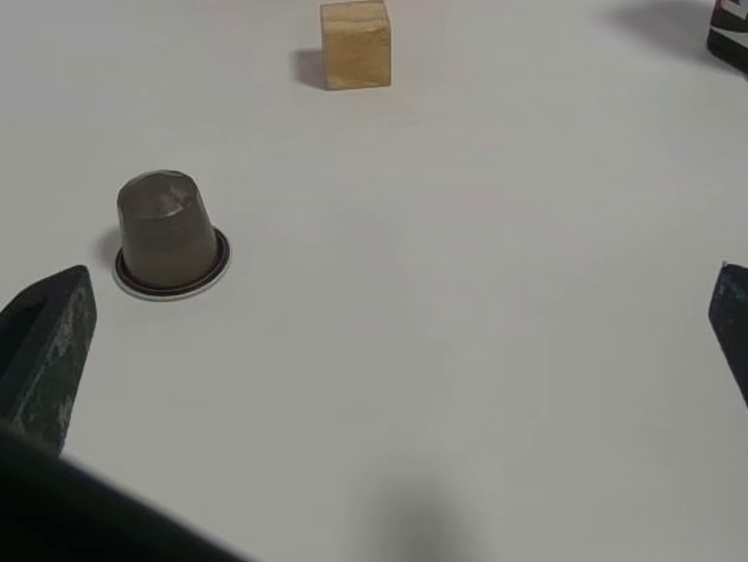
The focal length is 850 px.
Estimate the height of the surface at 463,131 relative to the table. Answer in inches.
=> about 0.0 in
